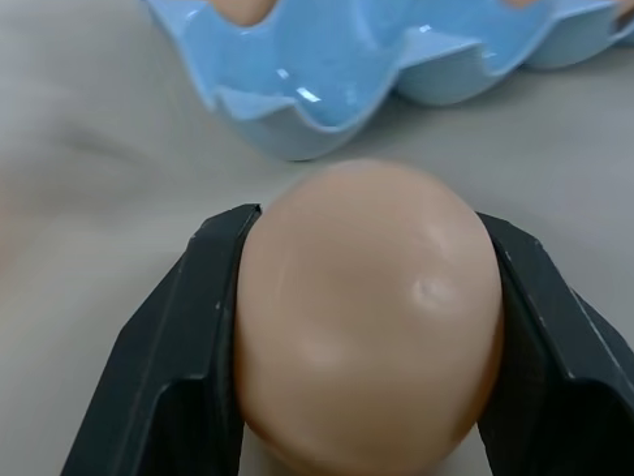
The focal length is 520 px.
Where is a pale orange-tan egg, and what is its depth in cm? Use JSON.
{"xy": [367, 320], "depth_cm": 6.4}
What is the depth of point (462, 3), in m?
0.155
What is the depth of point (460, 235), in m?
0.072
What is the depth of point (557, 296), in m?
0.067
